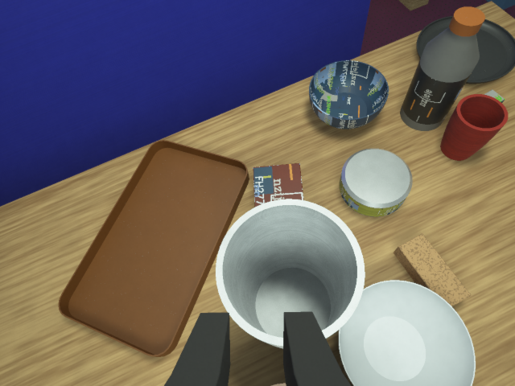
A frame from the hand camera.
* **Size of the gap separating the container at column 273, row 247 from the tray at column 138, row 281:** 6 cm
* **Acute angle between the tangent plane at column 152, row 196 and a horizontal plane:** 0 degrees
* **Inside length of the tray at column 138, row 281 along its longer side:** 26 cm
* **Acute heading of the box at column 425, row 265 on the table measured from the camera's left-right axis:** 63 degrees
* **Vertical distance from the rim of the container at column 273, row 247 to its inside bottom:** 17 cm
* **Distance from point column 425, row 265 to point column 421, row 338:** 8 cm
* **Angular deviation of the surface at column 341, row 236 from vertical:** 2 degrees
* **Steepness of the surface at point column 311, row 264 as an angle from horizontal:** 88 degrees
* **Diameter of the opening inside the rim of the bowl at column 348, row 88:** 10 cm
